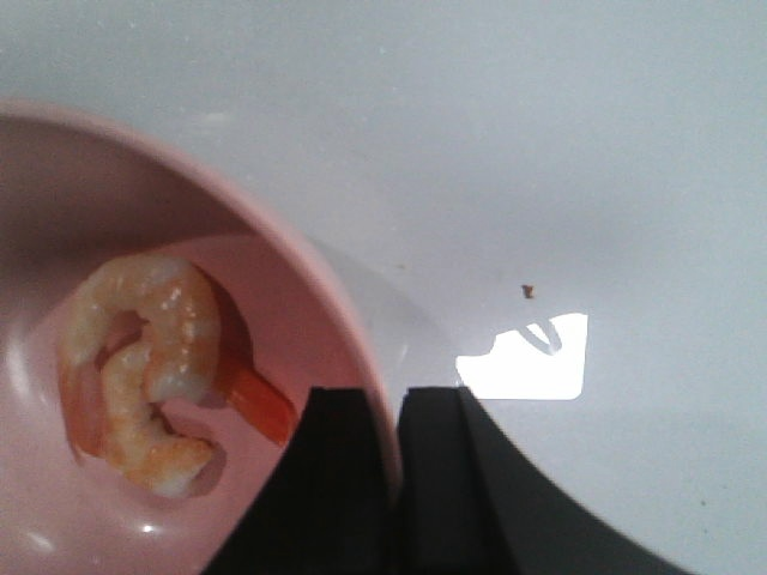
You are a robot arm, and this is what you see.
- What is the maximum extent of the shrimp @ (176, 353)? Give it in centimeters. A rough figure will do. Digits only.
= 6
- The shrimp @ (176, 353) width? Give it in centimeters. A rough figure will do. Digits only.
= 4
